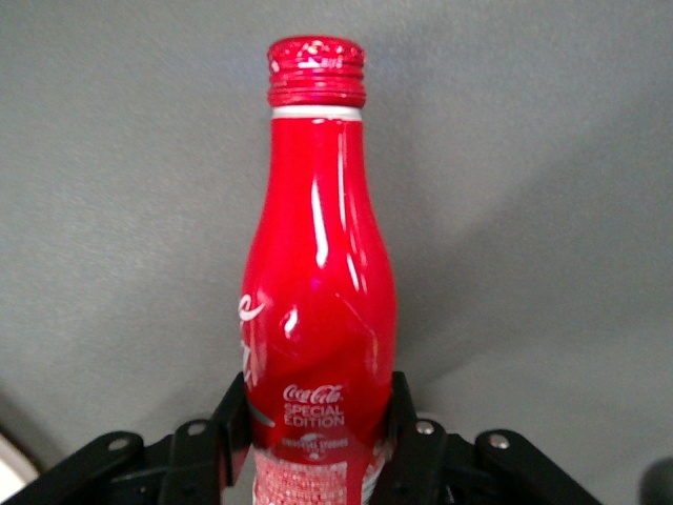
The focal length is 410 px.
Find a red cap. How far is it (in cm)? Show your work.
Pixel: (317, 68)
Edge pixels: (270, 70), (362, 71)
Size in the image = √((362 − 270)² + (71 − 70)²) = 92 px
True size ≈ 2.4 cm
Depth = focal length × true size / size in the image = 410 × 2.4 / 92 = 10.7 cm
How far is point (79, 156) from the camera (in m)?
0.151
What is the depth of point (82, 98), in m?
0.146
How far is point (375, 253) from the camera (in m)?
0.116
